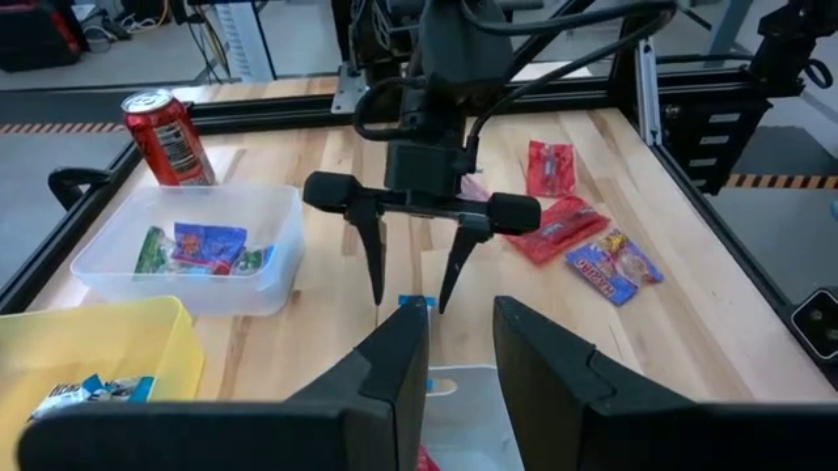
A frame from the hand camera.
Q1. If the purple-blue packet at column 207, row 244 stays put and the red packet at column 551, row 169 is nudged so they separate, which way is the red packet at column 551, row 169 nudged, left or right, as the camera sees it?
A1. right

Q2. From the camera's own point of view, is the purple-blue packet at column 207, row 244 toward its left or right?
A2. left

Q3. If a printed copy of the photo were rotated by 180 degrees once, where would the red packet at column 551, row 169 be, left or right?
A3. left

